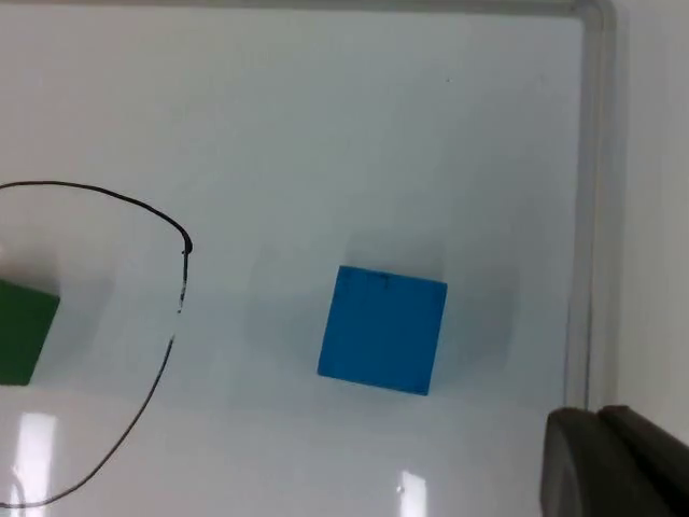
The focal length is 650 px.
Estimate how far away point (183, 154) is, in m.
0.372
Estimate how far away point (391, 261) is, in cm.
34.3
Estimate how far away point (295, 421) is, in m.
0.333
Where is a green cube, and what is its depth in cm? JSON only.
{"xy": [25, 331], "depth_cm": 34.2}
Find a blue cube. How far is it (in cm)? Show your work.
Location: (383, 329)
Edge pixels: (371, 386), (393, 274)
Size in pixels = √((393 − 371)² + (386 − 274)²) = 114 px
Physical size ≈ 5.0 cm
Depth = focal length × physical size / size in pixels = 650 × 5.0 / 114 = 28.5 cm
